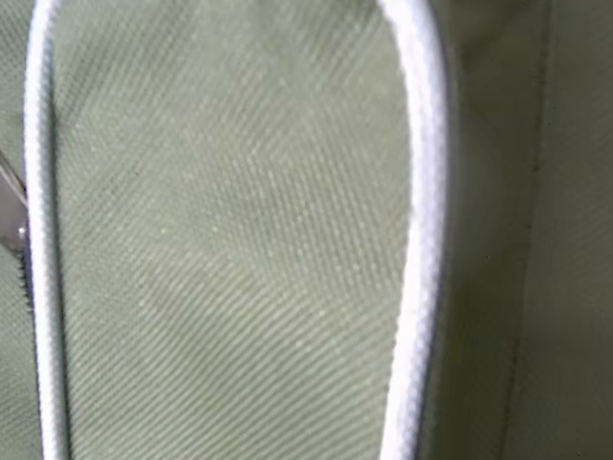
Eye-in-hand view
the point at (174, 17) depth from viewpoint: 106 mm
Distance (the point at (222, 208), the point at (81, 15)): 44 mm
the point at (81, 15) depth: 121 mm
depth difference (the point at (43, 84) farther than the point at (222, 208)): 28 mm
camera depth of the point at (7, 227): 161 mm
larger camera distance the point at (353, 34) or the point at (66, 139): The point at (66, 139)
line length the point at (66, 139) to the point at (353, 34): 69 mm
